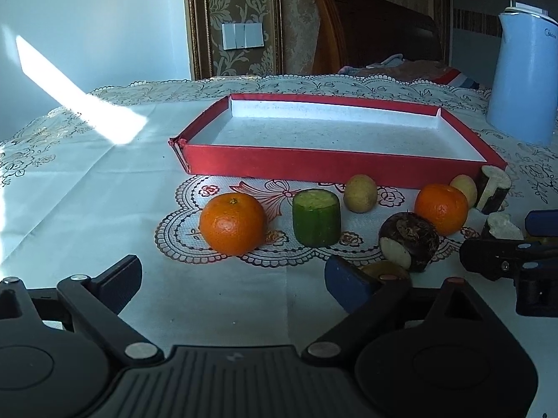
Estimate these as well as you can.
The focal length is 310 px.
How far is the orange located at (233, 219) from where the picture was taken?
(a) 24.5 in
(b) 7.2 in
(c) 16.3 in
(d) 10.9 in
=> b
Give me the width of the orange located at (233, 219), please.
(a) 1.6 in
(b) 0.8 in
(c) 0.2 in
(d) 0.4 in
=> a
In three-dimensional space, how far apart are the wooden headboard located at (363, 29) and the orange located at (233, 219)?
(a) 86.9 in
(b) 59.0 in
=> b
